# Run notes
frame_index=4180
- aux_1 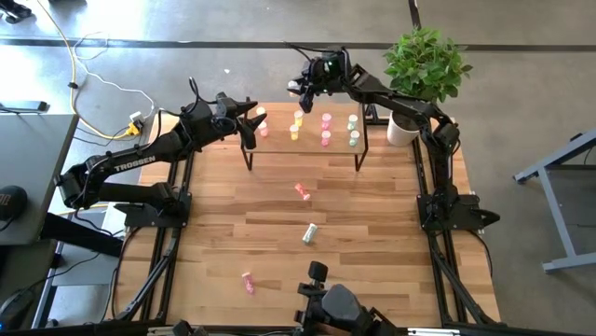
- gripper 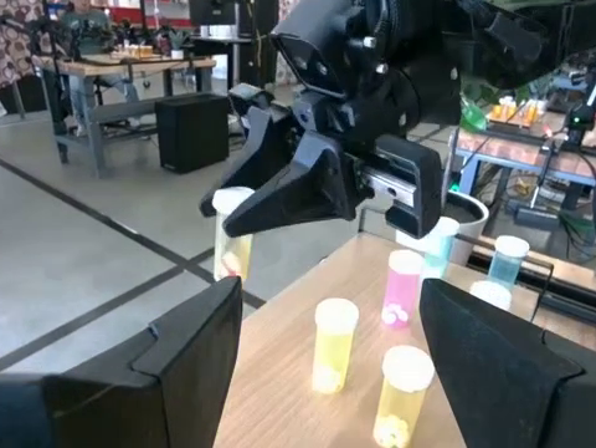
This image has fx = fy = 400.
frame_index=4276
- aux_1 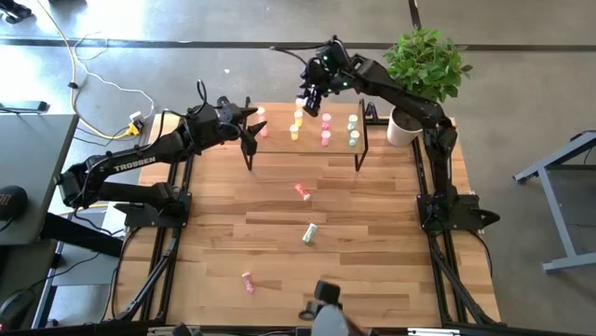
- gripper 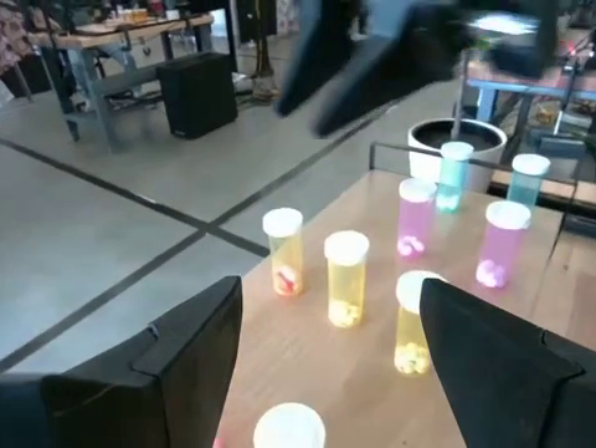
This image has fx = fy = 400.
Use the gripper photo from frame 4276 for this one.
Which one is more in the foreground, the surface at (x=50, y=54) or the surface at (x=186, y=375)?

The surface at (x=186, y=375) is the nearer one.

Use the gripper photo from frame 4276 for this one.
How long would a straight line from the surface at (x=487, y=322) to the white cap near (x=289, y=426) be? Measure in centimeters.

Roughly 9.9 cm.

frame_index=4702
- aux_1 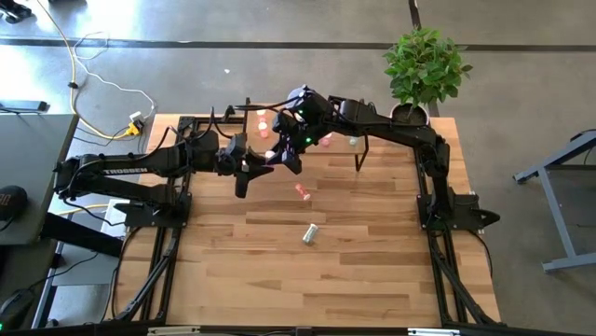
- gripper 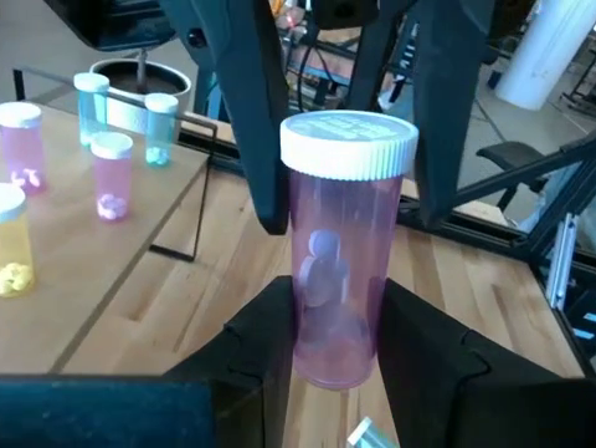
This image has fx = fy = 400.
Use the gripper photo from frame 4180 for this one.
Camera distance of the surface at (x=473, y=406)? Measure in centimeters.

I'd say 8.1 cm.

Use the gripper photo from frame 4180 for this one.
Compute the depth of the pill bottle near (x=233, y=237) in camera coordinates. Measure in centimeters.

Roughly 25.1 cm.

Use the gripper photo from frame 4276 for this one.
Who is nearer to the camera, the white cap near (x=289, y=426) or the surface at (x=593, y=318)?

It looks like the white cap near (x=289, y=426) is nearer.

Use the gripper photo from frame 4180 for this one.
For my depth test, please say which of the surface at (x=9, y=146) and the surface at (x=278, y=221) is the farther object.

I think the surface at (x=9, y=146).

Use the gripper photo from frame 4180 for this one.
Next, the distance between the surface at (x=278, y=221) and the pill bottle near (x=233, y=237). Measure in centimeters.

Looks like 3.0 cm.

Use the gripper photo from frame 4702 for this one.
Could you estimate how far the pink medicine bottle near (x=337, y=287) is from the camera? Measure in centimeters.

Estimated at 9.0 cm.

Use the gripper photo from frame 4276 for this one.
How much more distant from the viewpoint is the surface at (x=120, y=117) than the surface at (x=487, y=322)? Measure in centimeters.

It's 378.2 cm deeper.

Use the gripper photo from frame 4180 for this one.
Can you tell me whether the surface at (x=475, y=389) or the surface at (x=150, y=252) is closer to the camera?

Should be the surface at (x=475, y=389).

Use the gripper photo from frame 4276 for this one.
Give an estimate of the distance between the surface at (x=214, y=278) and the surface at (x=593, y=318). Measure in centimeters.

Just about 159.4 cm.

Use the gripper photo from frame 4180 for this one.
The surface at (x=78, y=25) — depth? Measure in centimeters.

Looks like 320.1 cm.

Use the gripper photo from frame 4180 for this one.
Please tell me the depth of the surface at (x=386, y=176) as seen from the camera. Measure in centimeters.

25.7 cm, roughly.

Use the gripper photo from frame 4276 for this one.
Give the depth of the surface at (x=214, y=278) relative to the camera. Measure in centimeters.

Estimated at 186.1 cm.

